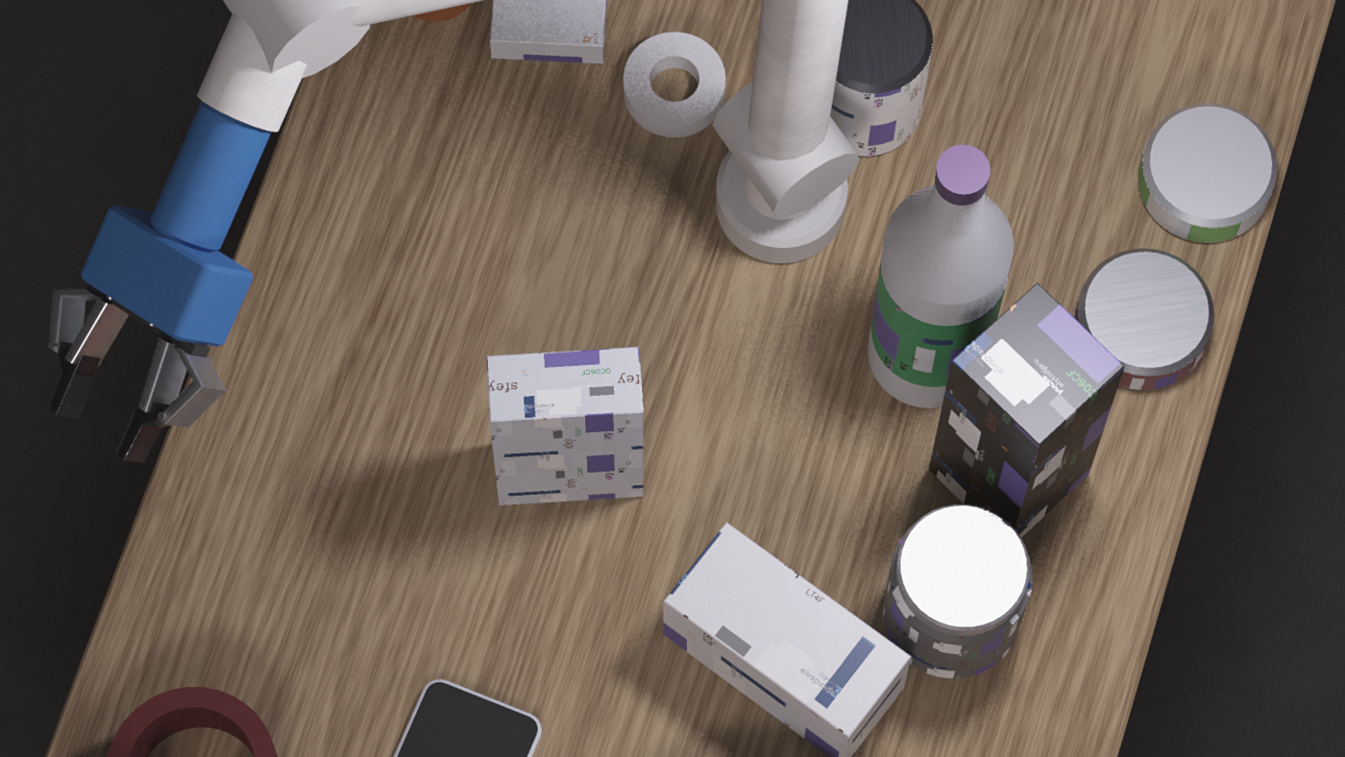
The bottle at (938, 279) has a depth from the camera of 2.37 m.
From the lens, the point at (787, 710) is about 2.45 m away.
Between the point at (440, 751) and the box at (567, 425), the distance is 0.23 m.
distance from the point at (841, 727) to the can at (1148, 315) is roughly 0.34 m
